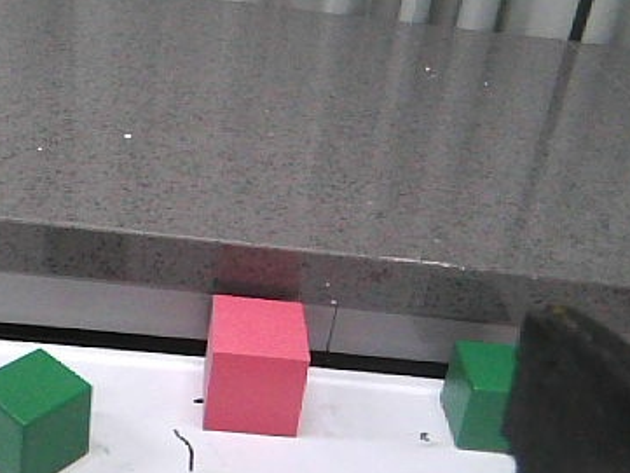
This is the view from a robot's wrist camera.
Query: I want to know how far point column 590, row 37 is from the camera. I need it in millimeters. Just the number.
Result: 1185
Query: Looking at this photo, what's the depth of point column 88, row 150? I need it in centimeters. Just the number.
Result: 63.6
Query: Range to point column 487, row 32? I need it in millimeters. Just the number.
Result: 1136
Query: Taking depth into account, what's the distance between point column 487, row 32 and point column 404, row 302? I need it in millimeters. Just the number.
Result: 652
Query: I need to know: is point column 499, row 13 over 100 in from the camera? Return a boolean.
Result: false
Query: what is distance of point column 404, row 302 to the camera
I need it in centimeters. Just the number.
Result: 58.9
